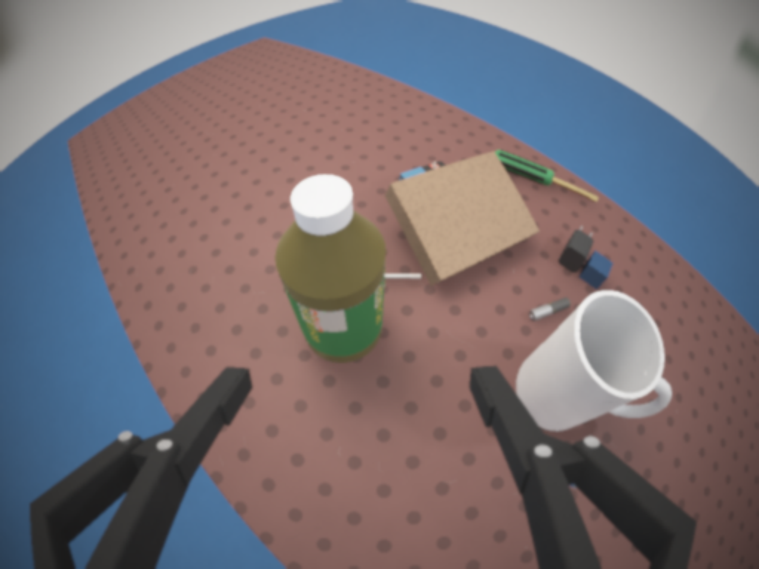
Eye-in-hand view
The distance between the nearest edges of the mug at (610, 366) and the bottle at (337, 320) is 12 cm.
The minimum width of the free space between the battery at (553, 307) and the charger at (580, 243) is 4 cm.
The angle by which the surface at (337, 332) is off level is 90°.
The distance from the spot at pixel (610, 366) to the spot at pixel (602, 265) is 12 cm.
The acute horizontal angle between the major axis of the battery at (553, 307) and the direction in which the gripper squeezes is 17°.
